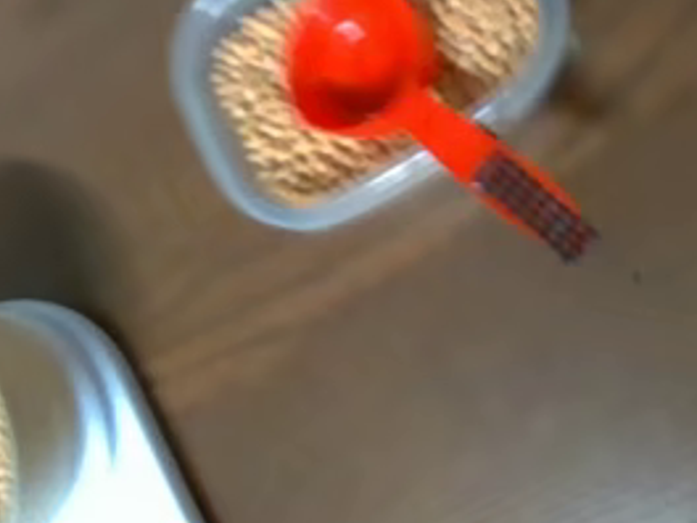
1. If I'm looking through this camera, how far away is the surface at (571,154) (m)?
0.376 m
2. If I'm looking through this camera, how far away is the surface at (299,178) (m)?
0.370 m
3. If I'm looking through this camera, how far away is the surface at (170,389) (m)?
0.468 m
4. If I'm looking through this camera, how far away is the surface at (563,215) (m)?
0.299 m
